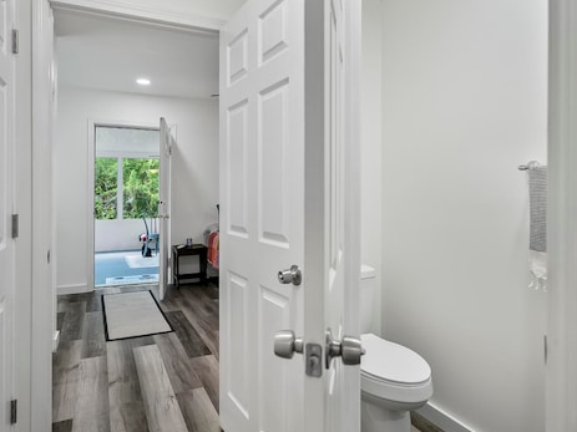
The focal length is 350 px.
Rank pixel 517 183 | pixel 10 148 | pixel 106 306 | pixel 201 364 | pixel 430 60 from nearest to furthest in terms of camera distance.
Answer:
pixel 10 148
pixel 517 183
pixel 430 60
pixel 201 364
pixel 106 306

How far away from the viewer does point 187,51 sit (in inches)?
128

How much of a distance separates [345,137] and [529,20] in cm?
110

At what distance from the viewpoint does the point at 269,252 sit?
1458 mm

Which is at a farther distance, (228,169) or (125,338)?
(125,338)

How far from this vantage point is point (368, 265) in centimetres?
230

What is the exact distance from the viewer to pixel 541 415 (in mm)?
1582

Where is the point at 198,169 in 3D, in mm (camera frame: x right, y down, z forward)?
(-1331, -686, 5110)

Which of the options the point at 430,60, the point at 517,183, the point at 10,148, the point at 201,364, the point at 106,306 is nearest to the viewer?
the point at 10,148

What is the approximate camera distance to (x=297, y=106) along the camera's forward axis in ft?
4.14

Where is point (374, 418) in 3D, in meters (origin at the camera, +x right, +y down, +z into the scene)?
(0.39, 0.94, 1.72)

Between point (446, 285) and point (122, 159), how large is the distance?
7463 millimetres

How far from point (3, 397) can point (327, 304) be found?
1411 mm

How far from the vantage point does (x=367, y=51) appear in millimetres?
2256

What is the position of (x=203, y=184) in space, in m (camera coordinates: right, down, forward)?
(-1.27, -0.47, 5.16)

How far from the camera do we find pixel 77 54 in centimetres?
323

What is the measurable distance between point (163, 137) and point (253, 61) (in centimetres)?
310

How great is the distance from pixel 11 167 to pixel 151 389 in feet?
5.28

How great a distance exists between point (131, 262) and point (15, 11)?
5.66 metres

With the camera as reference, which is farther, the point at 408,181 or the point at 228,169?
the point at 408,181

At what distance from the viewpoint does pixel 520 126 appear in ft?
5.32

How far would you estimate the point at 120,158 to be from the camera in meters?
7.60
